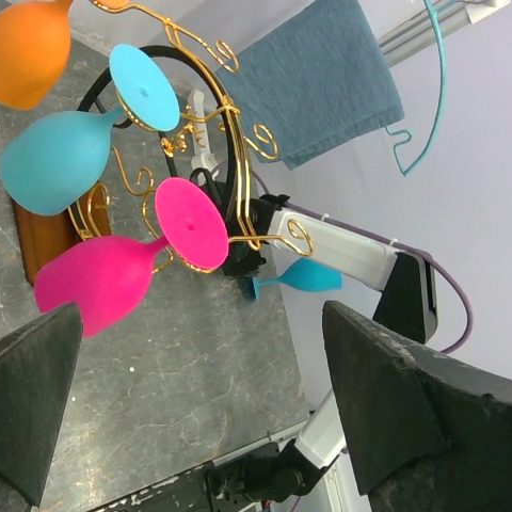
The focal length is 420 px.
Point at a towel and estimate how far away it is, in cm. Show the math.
Pixel: (314, 80)
Endpoints: (281, 24), (337, 145)
Apparent span = √((337 - 281)² + (145 - 24)²) = 133 px
True span ≈ 19.6 cm
Distance = focal length × true span / apparent span = 420 × 19.6 / 133 = 61.9 cm
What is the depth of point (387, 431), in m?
0.095
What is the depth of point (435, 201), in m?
0.809
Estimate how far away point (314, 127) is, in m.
0.644
